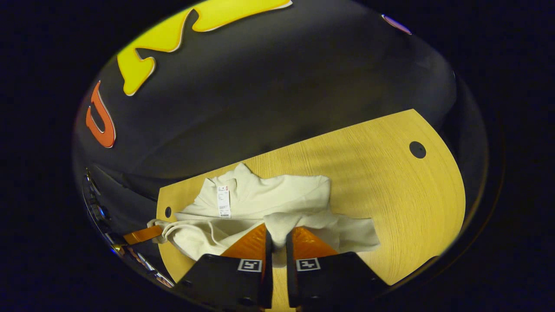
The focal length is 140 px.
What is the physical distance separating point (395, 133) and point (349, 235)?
356 millimetres

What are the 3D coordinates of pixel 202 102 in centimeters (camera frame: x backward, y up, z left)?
(-24.3, 13.8, 16.3)

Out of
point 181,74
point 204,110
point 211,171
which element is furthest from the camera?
point 211,171

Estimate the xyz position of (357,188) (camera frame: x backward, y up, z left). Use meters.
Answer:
(-0.277, -0.075, -0.181)

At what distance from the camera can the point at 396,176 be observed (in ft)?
0.807

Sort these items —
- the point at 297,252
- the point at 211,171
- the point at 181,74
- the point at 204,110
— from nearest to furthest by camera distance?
the point at 297,252 < the point at 181,74 < the point at 204,110 < the point at 211,171

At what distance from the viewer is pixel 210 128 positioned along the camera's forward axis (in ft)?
1.022

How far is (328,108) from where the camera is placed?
30.6 cm

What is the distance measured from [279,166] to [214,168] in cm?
24.7

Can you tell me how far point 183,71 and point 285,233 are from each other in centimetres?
33.6

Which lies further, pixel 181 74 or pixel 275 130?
pixel 275 130

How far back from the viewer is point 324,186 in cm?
29.6

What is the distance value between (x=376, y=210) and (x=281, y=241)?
9.71 inches

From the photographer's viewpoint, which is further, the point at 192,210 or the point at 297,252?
the point at 192,210

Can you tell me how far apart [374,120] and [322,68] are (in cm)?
28.1

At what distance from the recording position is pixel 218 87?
0.221 metres

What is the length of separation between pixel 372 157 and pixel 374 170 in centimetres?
4.4

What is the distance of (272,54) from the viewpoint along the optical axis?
0.579 feet

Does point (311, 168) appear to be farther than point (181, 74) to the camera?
Yes

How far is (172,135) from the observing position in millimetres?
301

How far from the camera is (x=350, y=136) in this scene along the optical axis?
36.0cm

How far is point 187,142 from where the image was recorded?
1.104ft

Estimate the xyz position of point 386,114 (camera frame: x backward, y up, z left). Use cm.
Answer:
(-33.8, 17.1, -36.4)
